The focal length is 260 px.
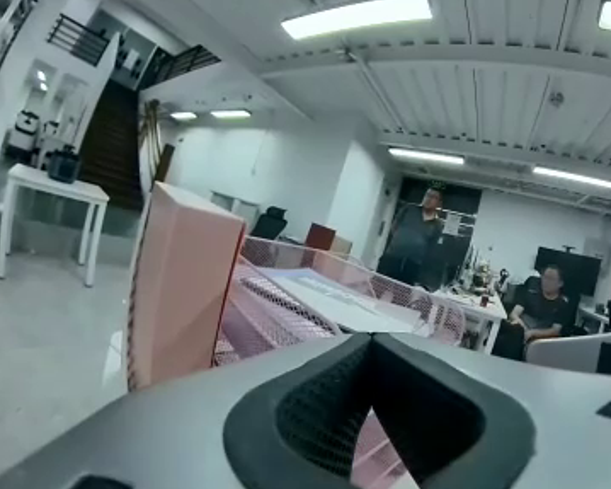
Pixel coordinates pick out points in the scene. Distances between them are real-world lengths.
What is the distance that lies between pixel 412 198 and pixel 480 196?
133.1cm

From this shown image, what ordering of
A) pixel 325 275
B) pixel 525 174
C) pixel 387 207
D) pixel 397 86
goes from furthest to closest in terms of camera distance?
pixel 387 207, pixel 525 174, pixel 397 86, pixel 325 275

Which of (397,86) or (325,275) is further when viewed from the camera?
(397,86)

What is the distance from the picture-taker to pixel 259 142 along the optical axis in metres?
4.428

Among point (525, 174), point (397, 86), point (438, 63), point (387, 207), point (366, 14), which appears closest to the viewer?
point (366, 14)

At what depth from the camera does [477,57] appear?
4.669 feet

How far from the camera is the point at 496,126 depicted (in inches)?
96.93

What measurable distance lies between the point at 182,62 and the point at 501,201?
7.375 meters

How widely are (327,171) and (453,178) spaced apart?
2400 millimetres

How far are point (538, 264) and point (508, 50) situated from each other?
3896 millimetres

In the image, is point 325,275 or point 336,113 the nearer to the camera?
point 325,275

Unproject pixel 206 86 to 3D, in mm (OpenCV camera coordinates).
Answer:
(-1946, -2809, 4229)

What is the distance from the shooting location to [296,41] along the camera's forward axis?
7.720ft

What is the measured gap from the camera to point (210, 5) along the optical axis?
6.851 feet

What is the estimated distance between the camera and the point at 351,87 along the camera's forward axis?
2.950 metres

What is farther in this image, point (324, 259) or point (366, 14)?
point (366, 14)

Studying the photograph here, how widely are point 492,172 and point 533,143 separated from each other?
1.016m

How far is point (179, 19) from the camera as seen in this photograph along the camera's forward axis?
213.2 cm

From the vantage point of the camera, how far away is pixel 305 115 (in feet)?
12.471

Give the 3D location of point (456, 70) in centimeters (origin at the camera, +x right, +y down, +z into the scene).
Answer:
(140.9, -169.2, 184.8)

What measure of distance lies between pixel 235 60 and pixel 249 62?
0.662 feet

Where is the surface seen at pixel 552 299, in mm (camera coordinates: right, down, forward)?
(2168, 592, 1658)

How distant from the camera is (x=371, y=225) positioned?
477.1 centimetres
